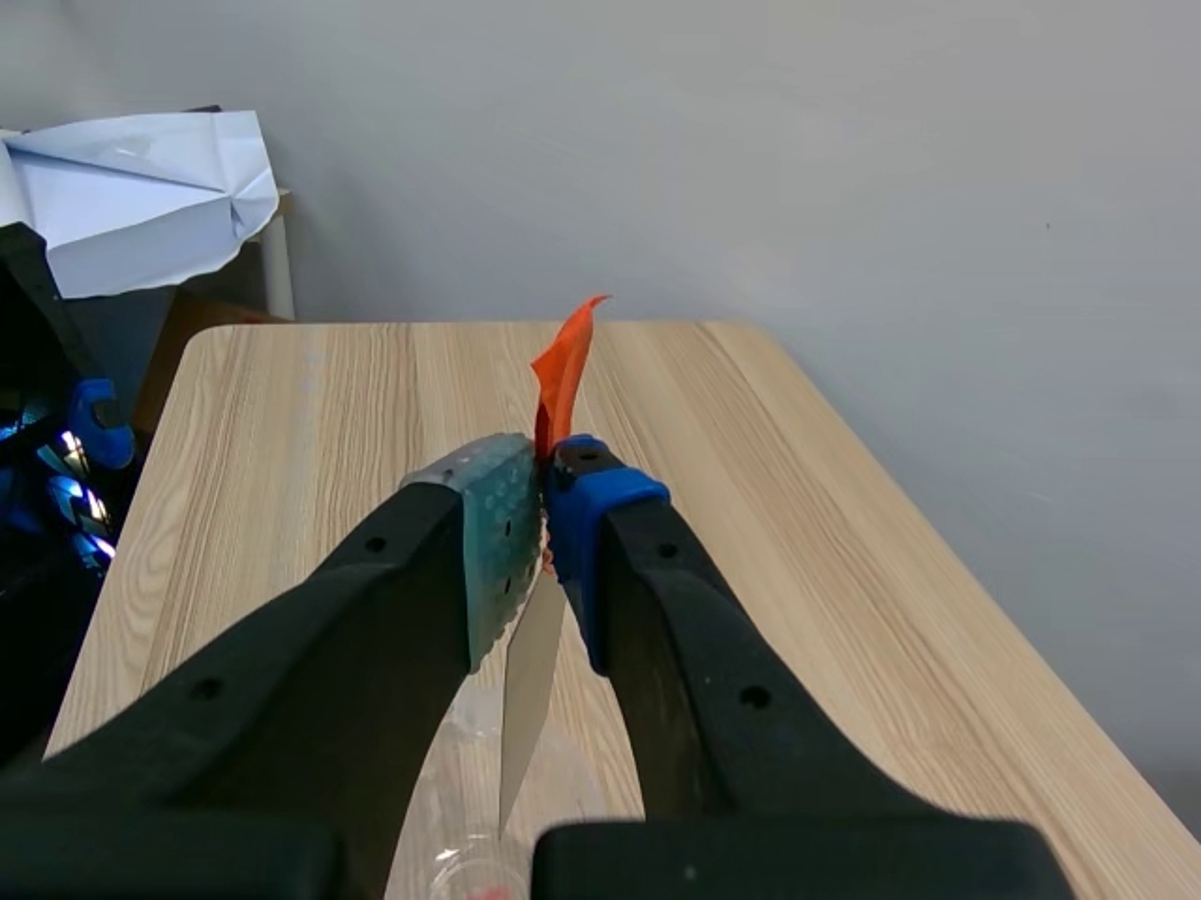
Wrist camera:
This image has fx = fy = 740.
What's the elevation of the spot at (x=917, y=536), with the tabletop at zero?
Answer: roughly 0.0 cm
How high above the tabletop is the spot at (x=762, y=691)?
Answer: roughly 32.5 cm
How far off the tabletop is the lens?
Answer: roughly 38.1 cm
